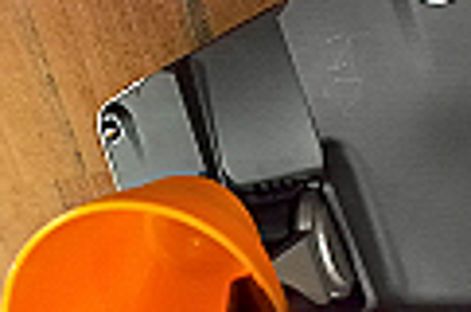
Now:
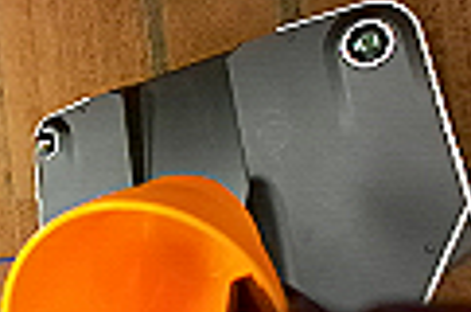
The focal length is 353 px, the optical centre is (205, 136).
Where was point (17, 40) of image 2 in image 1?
[53, 25]
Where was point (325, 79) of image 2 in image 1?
[395, 23]
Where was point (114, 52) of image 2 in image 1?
[151, 18]
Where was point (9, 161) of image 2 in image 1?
[75, 141]
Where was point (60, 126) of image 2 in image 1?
[119, 111]
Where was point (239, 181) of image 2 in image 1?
[309, 141]
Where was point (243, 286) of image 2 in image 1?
on the gripper
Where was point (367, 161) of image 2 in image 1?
[454, 107]
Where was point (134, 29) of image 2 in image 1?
out of view
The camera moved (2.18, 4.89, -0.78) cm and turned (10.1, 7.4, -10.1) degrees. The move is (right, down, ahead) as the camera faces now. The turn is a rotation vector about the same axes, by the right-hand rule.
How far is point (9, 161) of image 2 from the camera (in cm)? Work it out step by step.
Same point in image 1: (75, 141)
Lens distortion: small
Without the rotation = (75, 141) rotated by (-10.1, -7.4, 10.1) degrees = (14, 177)
Shift in y = 177 - 161 = 16 px
Pixels from centre = 177 - 136 = 41 px
Depth = (focal length × move down - pixels from centre × move ahead) / shift = (353 × 4.89 - 41 × (-0.78)) / 16 = (1726.17 - (-31.98)) / 16 = 1758.15 / 16 = 109.9 cm
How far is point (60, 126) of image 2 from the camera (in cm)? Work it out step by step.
Same point in image 1: (119, 111)
Lens distortion: small
Without the rotation = (119, 111) rotated by (-10.1, -7.4, 10.1) degrees = (70, 154)
Shift in y = 154 - 126 = 28 px
Pixels from centre = 154 - 136 = 18 px
Depth = (focal length × move down - pixels from centre × move ahead) / shift = (353 × 4.89 - 18 × (-0.78)) / 28 = (1726.17 - (-14.04)) / 28 = 1740.21 / 28 = 62.2 cm
